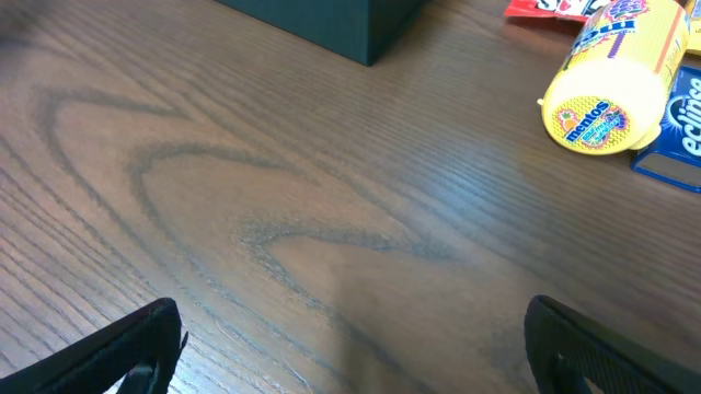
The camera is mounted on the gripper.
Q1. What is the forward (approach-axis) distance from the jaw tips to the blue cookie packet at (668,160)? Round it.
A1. 12cm

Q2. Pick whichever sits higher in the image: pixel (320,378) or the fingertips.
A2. The fingertips

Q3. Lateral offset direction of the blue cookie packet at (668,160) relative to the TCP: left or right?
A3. Right

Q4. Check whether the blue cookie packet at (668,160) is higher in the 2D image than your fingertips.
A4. Yes

